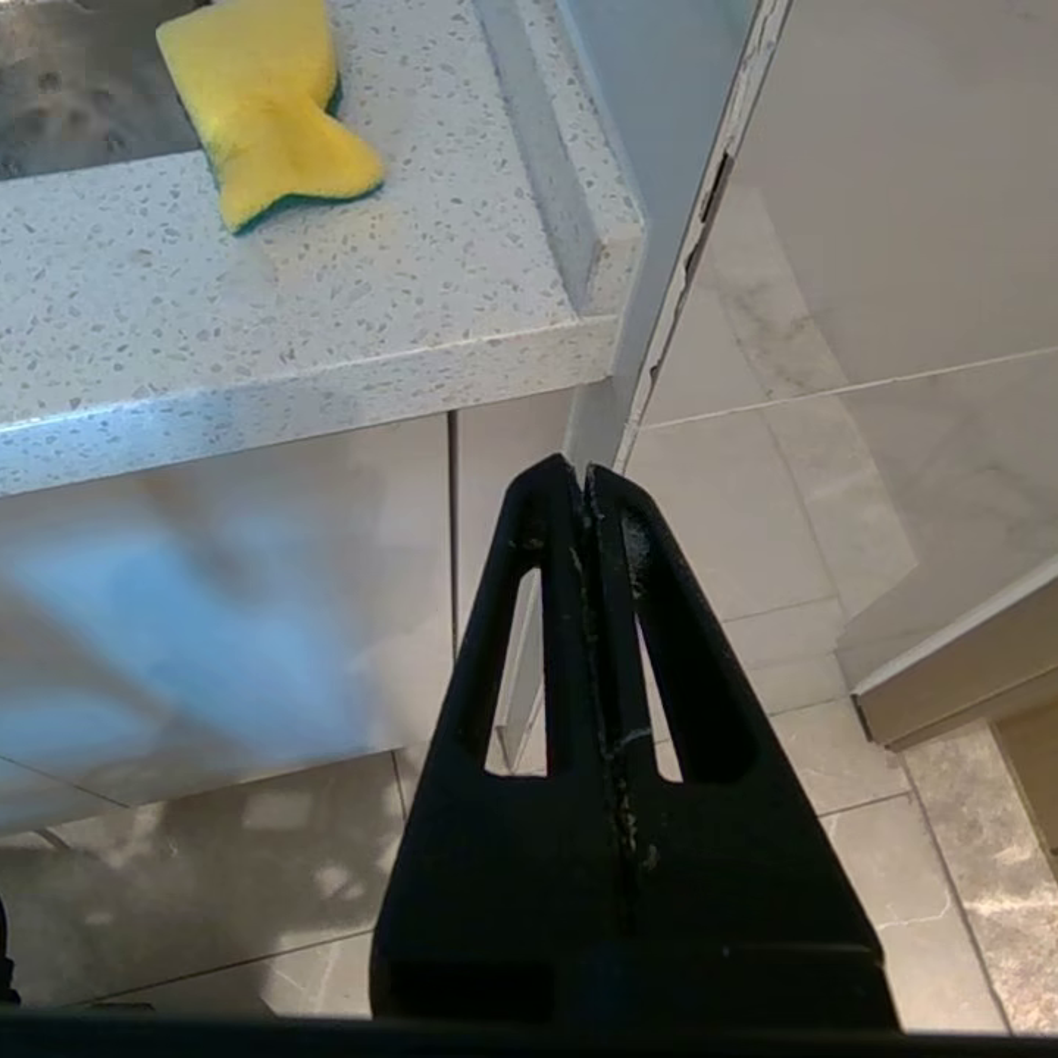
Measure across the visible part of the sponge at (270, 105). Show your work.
Actual size ≈ 5.4 cm
Edge pixels: (197, 132), (337, 82)
Size in the image = √((337 - 197)² + (132 - 82)²) = 149 px
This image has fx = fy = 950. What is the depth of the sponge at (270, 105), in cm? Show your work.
Depth = focal length × actual size / size in the image = 950 × 5.4 / 149 = 34.4 cm
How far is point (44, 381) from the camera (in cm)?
30.5
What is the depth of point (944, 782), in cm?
103.6
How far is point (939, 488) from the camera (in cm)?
53.2
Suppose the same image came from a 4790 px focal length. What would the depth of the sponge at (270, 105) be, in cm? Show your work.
Depth = focal length × actual size / size in the image = 4790 × 5.4 / 149 = 173.6 cm
